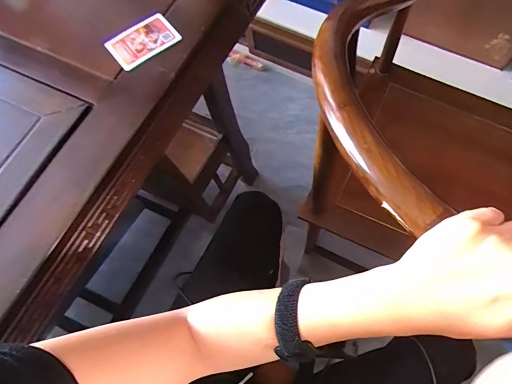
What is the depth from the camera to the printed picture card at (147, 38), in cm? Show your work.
Opposite edges: (113, 58), (171, 24)
Real span across the view ≈ 9.2 cm
Span in the image = √((171 - 113)² + (58 - 24)²) = 67 px
Focal length ≈ 300 px
Distance from the camera = focal length × real span / span in the image = 300 × 9.2 / 67 = 41.2 cm
